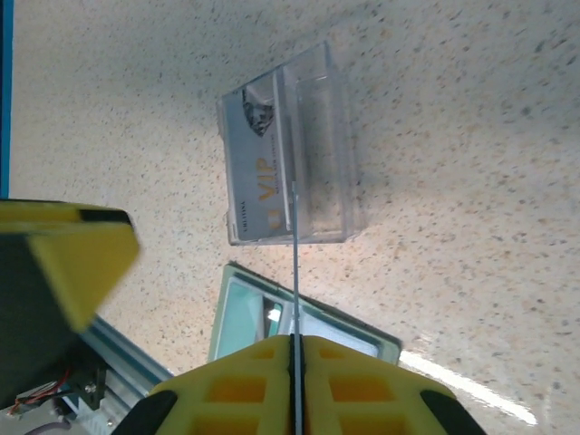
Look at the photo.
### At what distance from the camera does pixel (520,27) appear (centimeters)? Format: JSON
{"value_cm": 18}

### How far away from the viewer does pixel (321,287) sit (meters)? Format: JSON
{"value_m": 0.26}

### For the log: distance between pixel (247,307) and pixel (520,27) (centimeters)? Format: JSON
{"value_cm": 25}

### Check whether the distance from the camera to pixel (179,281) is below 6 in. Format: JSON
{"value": false}

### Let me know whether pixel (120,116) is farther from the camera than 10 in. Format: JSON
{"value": true}

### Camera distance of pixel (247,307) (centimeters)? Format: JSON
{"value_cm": 29}

